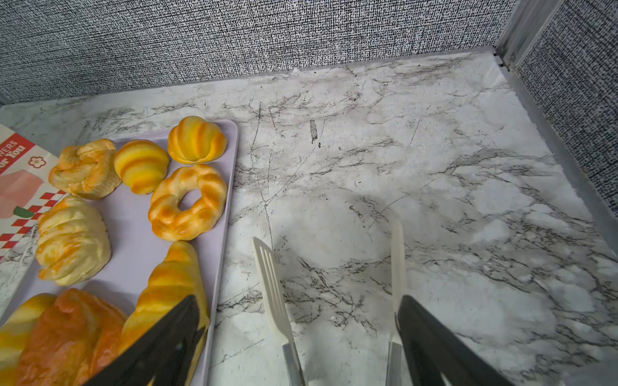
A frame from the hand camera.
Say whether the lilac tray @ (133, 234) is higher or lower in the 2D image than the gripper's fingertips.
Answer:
Higher
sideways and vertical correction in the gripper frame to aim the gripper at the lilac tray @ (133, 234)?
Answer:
231 millimeters left / 98 millimeters down
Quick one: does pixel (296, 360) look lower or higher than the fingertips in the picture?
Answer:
Lower
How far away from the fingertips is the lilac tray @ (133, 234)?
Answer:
Roughly 304 millimeters
